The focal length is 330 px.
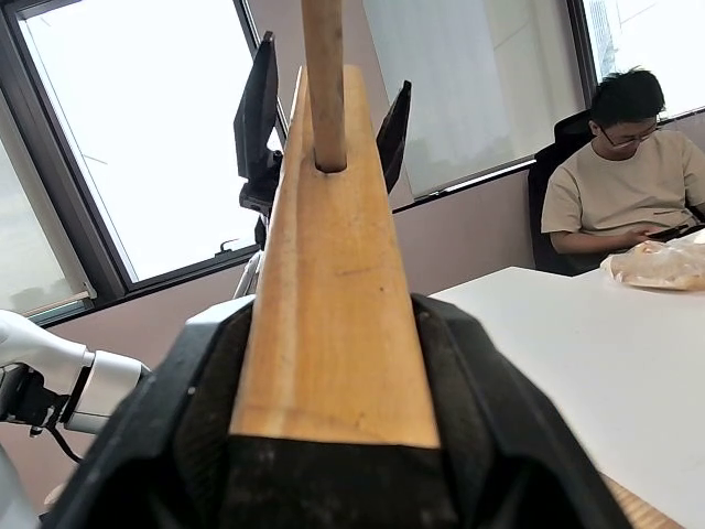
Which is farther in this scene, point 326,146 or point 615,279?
point 615,279

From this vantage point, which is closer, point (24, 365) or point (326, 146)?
point (326, 146)

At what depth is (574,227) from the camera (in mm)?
1214

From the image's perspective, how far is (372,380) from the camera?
7.1 cm

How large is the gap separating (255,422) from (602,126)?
1.409 m

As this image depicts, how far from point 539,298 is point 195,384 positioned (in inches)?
30.53

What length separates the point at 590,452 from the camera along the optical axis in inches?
13.12

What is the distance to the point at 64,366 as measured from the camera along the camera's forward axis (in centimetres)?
31.4

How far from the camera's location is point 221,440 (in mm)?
67

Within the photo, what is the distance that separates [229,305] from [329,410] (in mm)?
39

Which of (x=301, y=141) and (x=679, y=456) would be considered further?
(x=679, y=456)

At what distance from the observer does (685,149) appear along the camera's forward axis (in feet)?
3.446

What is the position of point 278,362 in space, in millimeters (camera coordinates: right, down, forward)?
(-14, 17, 74)

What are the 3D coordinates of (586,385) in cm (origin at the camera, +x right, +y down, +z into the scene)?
(31.0, 12.8, 42.4)

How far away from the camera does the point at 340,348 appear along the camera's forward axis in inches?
2.99

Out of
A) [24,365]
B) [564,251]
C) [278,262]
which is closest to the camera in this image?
[278,262]

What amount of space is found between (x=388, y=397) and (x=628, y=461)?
382mm

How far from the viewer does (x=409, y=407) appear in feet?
0.223

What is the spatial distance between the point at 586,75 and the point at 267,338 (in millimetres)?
2247

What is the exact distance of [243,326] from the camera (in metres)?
0.081

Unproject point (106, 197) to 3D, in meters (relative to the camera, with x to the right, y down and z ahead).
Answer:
(-1.048, -0.384, 1.496)

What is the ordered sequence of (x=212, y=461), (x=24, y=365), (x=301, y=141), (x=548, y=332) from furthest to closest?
(x=548, y=332), (x=24, y=365), (x=301, y=141), (x=212, y=461)

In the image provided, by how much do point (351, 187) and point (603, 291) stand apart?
2.411 feet
